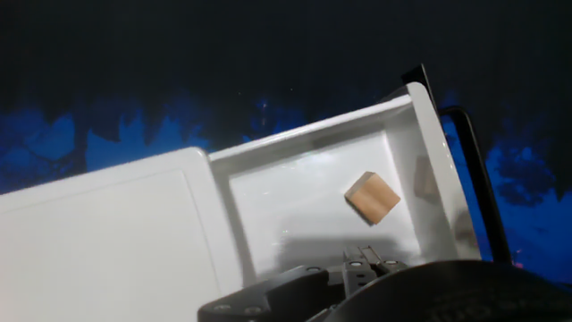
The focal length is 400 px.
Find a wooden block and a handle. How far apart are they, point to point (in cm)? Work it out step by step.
Wooden block: pixel (370, 195), depth ≈ 31.7 cm
Handle: pixel (453, 112), depth ≈ 29.3 cm
Gap in the image plane ≈ 8.3 cm
Depth gap = 31.7 - 29.3 = 2.4 cm
Distance = √(gap in the image plane² + depth gap²) = √(8.3² + 2.4²) = 8.6 cm
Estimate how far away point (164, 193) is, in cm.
24.5
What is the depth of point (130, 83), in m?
0.445
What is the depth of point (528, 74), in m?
0.451
